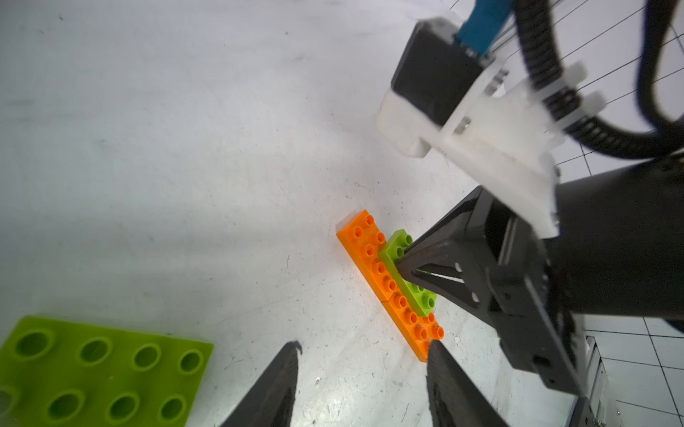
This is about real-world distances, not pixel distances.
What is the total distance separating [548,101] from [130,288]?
182 millimetres

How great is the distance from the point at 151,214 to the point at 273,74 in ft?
0.414

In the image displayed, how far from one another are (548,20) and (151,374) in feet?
0.606

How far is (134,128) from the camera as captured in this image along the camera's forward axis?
12.2 cm

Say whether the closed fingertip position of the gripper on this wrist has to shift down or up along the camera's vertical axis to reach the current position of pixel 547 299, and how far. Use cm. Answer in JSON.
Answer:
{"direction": "up", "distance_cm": 2.1}

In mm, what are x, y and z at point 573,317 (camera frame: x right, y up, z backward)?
(96, -42, -104)

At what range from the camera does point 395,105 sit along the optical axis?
0.351ft

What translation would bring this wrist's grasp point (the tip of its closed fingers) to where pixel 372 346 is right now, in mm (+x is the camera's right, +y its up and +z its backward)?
(16, -42, -82)

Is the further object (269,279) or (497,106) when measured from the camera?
(269,279)

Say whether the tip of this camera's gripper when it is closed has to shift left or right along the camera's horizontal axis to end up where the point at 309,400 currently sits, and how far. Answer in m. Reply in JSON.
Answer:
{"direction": "left", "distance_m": 0.024}

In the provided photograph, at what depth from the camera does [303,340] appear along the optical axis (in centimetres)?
14.8

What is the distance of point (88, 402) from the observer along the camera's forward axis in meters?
0.086

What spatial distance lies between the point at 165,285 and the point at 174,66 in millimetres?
118

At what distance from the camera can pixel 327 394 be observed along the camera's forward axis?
0.149m

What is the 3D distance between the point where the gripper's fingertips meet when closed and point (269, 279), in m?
0.070

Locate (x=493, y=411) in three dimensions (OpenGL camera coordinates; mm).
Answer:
(37, -48, -62)

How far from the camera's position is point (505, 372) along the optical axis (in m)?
0.280

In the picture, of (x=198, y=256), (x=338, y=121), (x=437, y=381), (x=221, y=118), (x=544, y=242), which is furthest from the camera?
(x=338, y=121)

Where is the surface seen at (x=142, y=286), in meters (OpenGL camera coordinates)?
(-0.095, -0.031, -0.109)

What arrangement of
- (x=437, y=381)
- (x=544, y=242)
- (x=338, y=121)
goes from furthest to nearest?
(x=338, y=121) → (x=544, y=242) → (x=437, y=381)

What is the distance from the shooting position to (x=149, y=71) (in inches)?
5.22

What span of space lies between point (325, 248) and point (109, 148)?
4.93 inches

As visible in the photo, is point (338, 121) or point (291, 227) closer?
point (291, 227)

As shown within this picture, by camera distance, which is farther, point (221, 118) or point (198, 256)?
point (221, 118)

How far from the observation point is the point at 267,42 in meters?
0.188

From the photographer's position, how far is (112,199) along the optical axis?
0.362 ft
